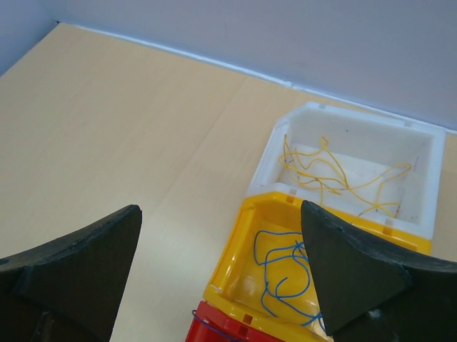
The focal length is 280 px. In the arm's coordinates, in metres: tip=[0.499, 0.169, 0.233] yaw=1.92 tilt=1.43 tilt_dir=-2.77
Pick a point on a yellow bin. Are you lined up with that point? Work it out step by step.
Yellow bin: at (235, 288)
Spot straight below the gripper: (254, 281)
Gap right in the picture: about -0.020 m
Gap up in the picture: about -0.008 m
Picture right, in the arm's axes = (cos(yaw), sin(yaw)) = (cos(1.92), sin(1.92)) = (-0.342, 0.940)
Picture up, in the arm's axes = (-sin(yaw), cos(yaw)) = (-0.940, -0.342)
Move = gap right * picture right + gap up * picture up = -0.020 * (-0.342, 0.940) + (-0.008) * (-0.940, -0.342) = (0.014, -0.016) m
Goal = tip + move = (0.499, 0.169) + (0.014, -0.016) = (0.513, 0.153) m
Distance to move = sqrt(0.014^2 + (-0.016)^2) = 0.021 m
Lined up (within 0.02 m)? 0.021 >= 0.02, so no
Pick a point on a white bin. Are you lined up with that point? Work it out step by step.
White bin: at (368, 144)
Spot straight below the gripper: (254, 281)
Gap right in the picture: about 0.146 m
Gap up in the picture: about 0.141 m
Picture right, in the arm's axes = (cos(yaw), sin(yaw)) = (cos(1.92), sin(1.92)) = (-0.342, 0.940)
Picture up, in the arm's axes = (-sin(yaw), cos(yaw)) = (-0.940, -0.342)
Move = gap right * picture right + gap up * picture up = 0.146 * (-0.342, 0.940) + 0.141 * (-0.940, -0.342) = (-0.182, 0.089) m
Goal = tip + move = (0.499, 0.169) + (-0.182, 0.089) = (0.317, 0.258) m
Distance to move = sqrt((-0.182)^2 + 0.089^2) = 0.203 m
Lined up (within 0.02 m)? 0.203 >= 0.02, so no
